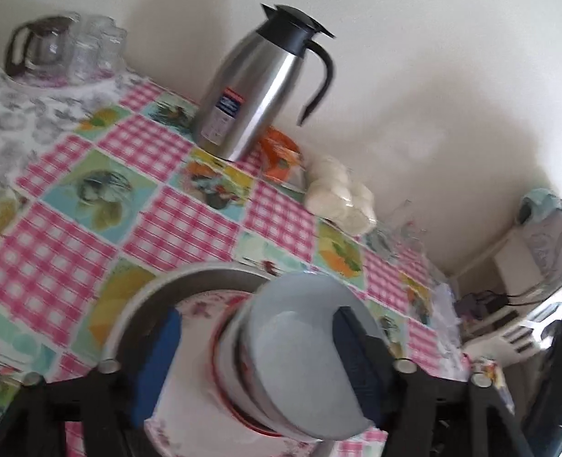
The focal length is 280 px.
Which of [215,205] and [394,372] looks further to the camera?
[215,205]

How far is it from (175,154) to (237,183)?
0.110 m

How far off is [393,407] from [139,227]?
311mm

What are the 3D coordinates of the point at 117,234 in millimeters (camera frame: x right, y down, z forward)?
(-180, 6, 275)

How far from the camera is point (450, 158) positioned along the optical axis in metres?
0.581

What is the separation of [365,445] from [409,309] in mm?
311

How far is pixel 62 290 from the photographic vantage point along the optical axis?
0.203m

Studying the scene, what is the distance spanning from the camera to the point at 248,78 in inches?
14.73

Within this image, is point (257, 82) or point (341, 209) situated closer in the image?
point (257, 82)

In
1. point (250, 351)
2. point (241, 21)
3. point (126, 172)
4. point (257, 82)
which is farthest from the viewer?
point (241, 21)

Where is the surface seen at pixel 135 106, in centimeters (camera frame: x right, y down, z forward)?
(-25.3, -22.3, 42.0)

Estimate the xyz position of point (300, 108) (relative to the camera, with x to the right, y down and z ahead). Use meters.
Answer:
(0.045, -0.253, 0.559)

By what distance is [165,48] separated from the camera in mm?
477

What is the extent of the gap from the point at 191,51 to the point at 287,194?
1.208 ft

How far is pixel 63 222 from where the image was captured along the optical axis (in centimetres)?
24.0

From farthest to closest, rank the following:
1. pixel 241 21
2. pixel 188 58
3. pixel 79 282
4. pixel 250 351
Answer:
pixel 188 58
pixel 241 21
pixel 79 282
pixel 250 351

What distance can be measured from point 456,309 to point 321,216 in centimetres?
44.5

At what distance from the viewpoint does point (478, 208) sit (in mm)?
652

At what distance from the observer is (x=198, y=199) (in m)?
0.376

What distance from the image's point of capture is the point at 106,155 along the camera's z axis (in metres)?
0.325

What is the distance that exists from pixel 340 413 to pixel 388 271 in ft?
1.517

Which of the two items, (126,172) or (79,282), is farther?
(126,172)

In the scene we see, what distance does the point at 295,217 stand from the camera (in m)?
0.475
